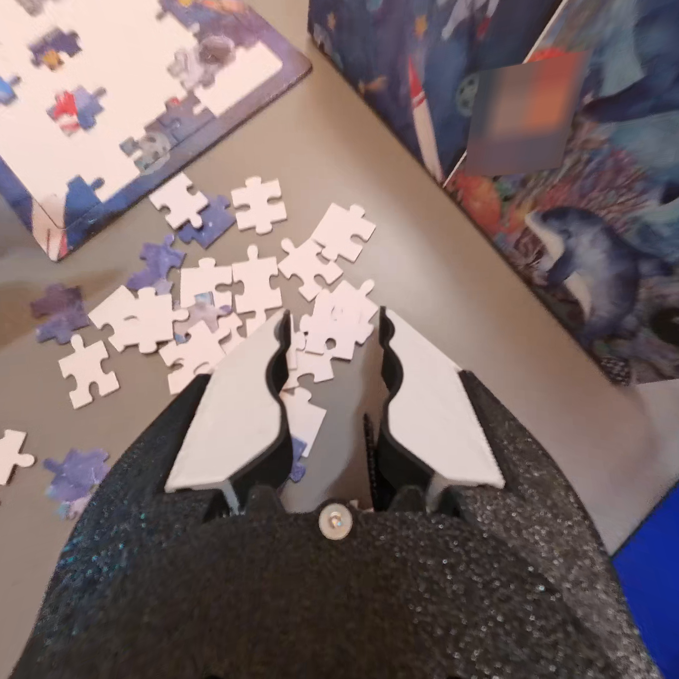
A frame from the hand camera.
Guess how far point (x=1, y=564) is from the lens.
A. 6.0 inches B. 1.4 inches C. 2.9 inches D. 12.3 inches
A

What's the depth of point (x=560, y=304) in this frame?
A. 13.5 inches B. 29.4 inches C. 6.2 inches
C

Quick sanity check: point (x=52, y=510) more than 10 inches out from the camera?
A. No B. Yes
A

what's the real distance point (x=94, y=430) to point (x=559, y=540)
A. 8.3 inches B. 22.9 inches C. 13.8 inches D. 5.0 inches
A

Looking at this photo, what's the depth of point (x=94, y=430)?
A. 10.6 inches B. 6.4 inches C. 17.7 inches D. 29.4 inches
B

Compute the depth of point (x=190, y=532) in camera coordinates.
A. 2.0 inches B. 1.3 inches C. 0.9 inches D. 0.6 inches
A

